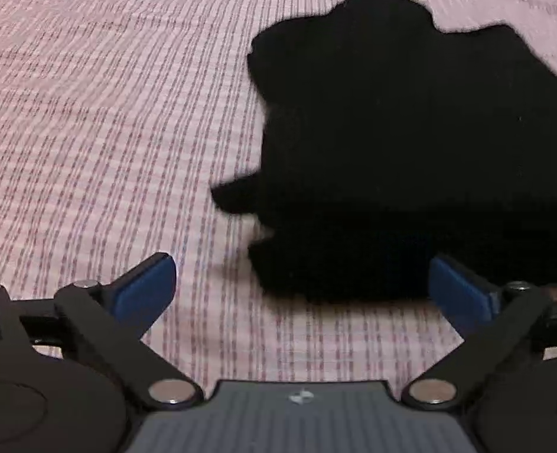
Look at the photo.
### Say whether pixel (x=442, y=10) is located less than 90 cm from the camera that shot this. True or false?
true

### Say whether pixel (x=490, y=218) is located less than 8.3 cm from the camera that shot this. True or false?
false

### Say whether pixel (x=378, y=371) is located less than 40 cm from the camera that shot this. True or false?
true

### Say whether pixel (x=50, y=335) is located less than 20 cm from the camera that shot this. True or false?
true

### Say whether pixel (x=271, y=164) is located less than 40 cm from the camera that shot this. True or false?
true

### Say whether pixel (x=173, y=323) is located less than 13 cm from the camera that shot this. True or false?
false

